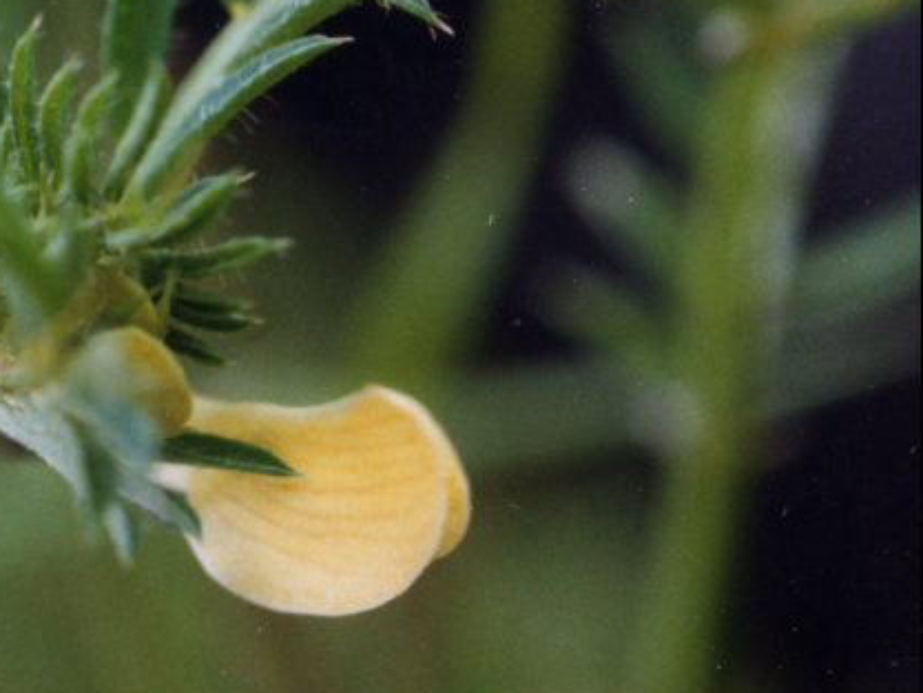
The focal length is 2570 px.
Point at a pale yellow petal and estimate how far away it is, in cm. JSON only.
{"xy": [330, 505], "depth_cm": 9.8}
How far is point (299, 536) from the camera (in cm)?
9.8
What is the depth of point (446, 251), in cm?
18.7
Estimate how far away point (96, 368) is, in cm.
8.5
